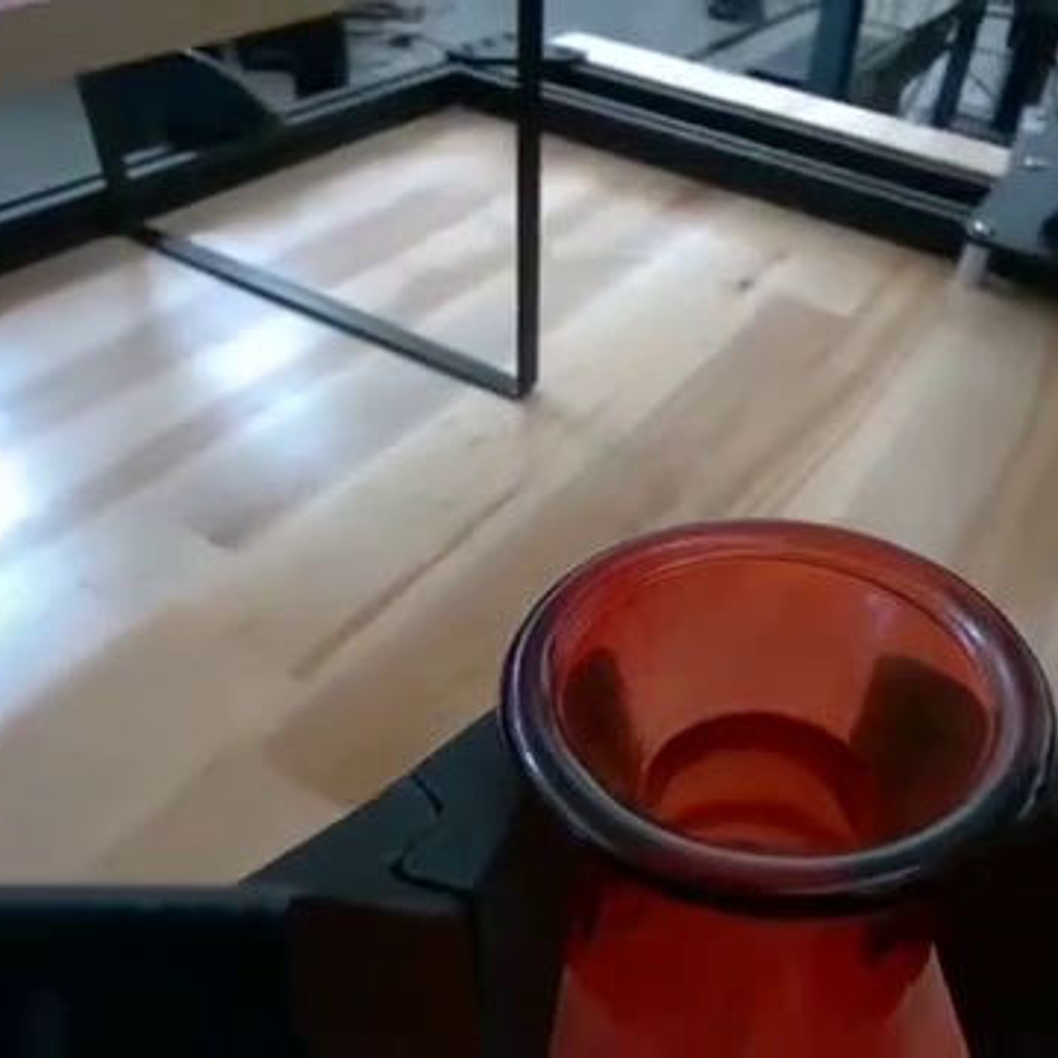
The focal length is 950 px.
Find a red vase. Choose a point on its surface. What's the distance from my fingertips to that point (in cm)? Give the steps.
Where the fingertips would meet: at (755, 704), depth ≈ 11.0 cm
Red vase: at (783, 706), depth ≈ 9.6 cm
Forward = object depth − fingertip depth = 9.6 − 11.0 = -1.4 cm
Right of the fingertips ≈ 0.2 cm
Down from the fingertips ≈ -0.2 cm
Straight-line distance = √(forward² + right² + down²) = √((-1.4)² + 0.2² + (-0.2)²) = 1.4 cm
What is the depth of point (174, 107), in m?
0.430
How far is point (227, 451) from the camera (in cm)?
29.7
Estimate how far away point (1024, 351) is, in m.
0.401
